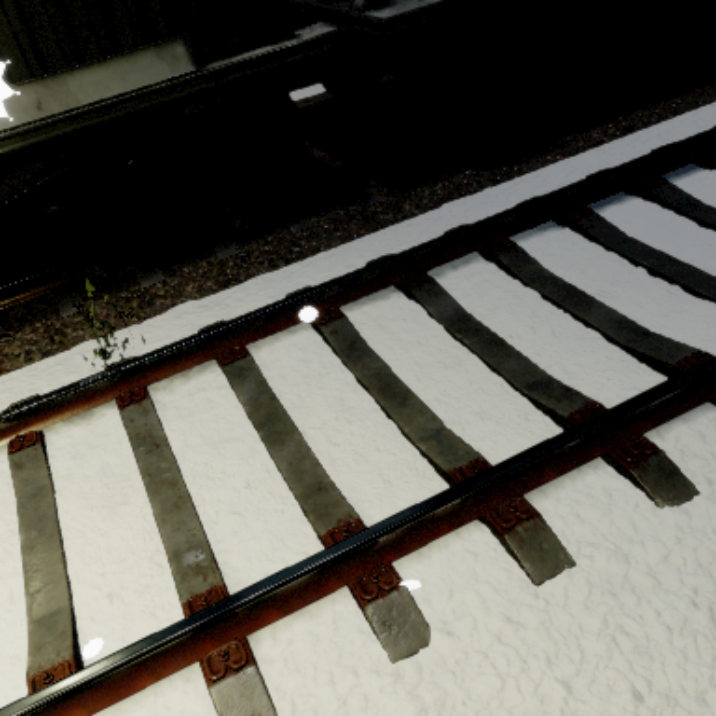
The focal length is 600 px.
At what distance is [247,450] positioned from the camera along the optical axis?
366 centimetres

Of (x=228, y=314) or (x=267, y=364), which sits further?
(x=228, y=314)

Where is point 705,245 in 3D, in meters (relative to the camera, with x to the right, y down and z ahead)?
(2.57, -0.81, 4.86)

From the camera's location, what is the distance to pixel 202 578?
286 centimetres

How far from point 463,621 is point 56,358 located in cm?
395

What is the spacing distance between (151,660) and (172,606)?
38 cm

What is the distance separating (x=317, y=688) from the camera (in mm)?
2463

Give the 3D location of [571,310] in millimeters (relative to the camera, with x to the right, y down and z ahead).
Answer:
(1442, -301, 4320)

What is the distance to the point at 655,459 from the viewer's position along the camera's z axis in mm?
3173

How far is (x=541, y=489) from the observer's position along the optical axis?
319 centimetres

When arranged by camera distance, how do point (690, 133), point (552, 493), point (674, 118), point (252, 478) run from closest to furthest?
point (552, 493), point (252, 478), point (690, 133), point (674, 118)

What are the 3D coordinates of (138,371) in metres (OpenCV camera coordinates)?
(-1.56, 0.11, 4.07)

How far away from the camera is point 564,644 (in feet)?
8.50

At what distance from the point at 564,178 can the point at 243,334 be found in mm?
3648

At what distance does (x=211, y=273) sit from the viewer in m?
5.58

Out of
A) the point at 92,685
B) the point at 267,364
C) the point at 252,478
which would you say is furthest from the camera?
the point at 267,364

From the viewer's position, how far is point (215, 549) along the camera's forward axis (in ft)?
10.2

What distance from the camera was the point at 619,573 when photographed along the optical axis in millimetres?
2801

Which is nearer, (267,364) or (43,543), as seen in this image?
(43,543)

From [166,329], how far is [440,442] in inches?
104

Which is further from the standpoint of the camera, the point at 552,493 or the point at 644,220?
the point at 644,220

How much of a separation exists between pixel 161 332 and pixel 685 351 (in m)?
3.75

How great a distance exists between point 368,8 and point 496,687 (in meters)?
5.58
